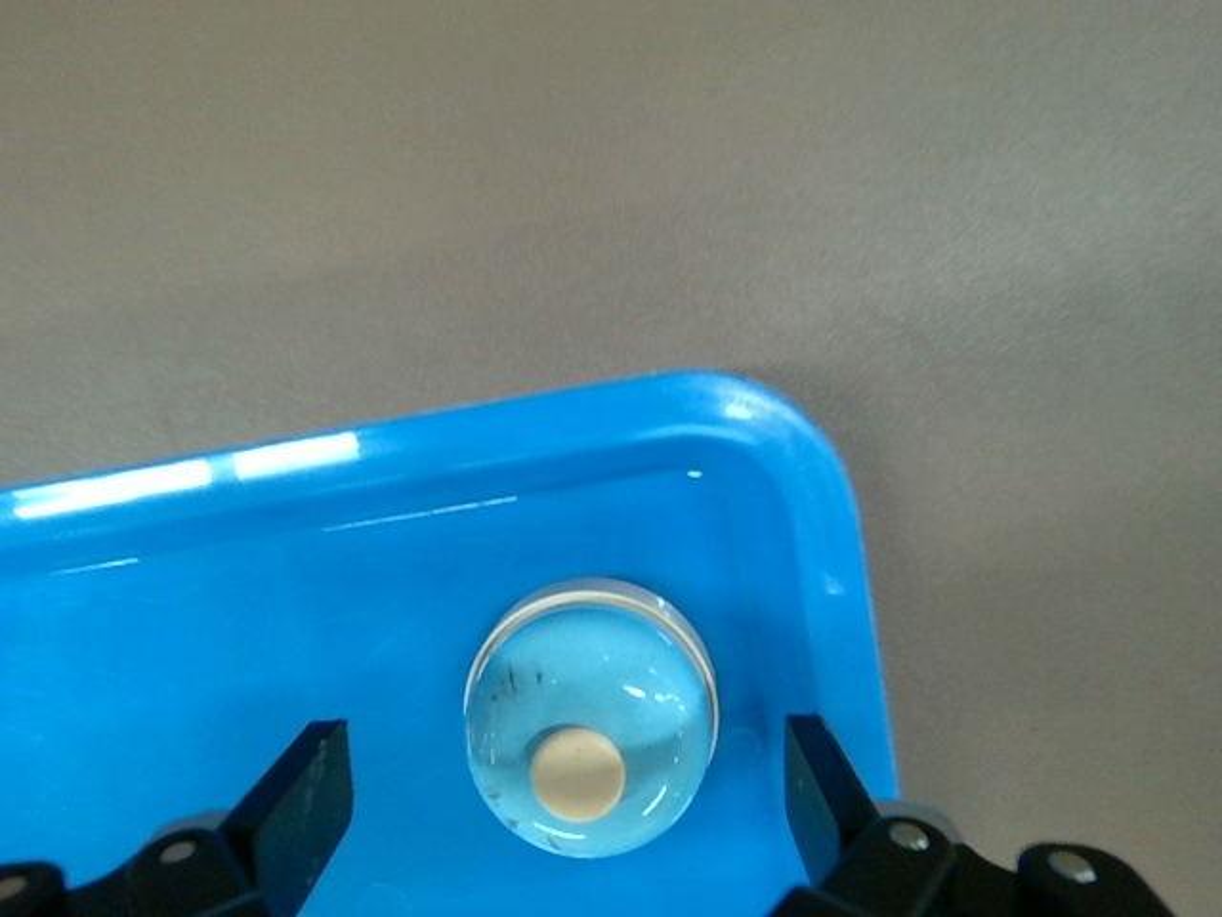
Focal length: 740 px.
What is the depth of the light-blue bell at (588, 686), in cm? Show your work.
Physical span ≈ 6.1 cm
Opposite edges: (580, 582), (603, 856)
Span in the image = sqrt((603 - 580)^2 + (856 - 582)^2) = 275 px
Depth = focal length * physical span / span in the image = 740 * 6.1 / 275 = 16.4 cm
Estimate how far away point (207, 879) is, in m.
0.097
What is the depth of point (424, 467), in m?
0.164
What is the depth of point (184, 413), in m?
0.199
